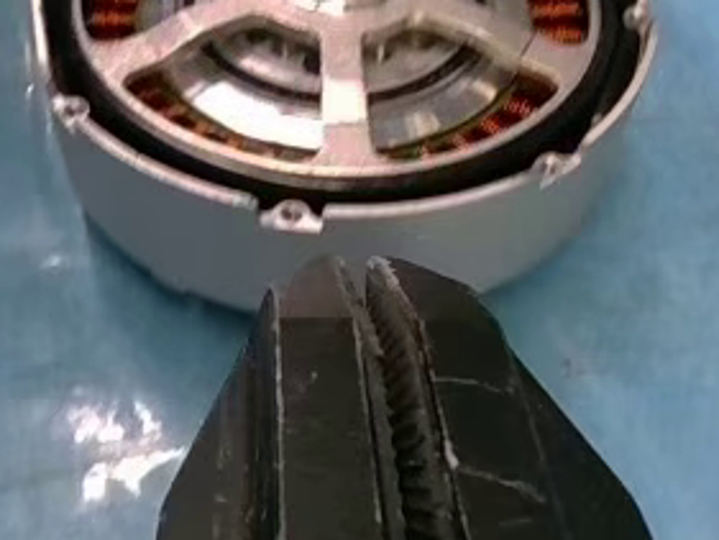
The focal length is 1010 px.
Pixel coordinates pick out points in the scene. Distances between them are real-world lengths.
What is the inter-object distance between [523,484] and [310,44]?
0.308 feet

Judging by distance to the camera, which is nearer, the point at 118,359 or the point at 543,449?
the point at 543,449

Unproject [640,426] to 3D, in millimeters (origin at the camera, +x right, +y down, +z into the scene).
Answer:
(40, 22, 152)

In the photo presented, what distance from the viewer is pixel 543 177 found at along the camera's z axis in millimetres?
135

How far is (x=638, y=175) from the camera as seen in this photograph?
0.178 meters

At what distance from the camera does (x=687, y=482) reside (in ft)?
0.482

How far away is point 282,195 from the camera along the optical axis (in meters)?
0.132

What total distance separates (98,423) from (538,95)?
0.259ft

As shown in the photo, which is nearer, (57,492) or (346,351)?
(346,351)

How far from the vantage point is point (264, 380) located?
0.075 m

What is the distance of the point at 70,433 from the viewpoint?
144 mm

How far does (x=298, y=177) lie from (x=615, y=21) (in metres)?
0.056

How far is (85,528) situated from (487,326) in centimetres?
8.0

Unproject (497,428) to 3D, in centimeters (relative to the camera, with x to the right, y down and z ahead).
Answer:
(0.9, 1.1, 7.1)

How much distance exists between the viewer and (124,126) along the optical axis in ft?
0.444

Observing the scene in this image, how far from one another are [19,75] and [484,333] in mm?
132

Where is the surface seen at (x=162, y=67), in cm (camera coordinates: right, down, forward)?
(-2.8, -2.9, 14.2)

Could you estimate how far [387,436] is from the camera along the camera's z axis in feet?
0.237

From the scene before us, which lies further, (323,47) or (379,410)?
(323,47)

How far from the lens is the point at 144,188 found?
0.133 m

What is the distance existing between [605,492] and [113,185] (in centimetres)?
8.7
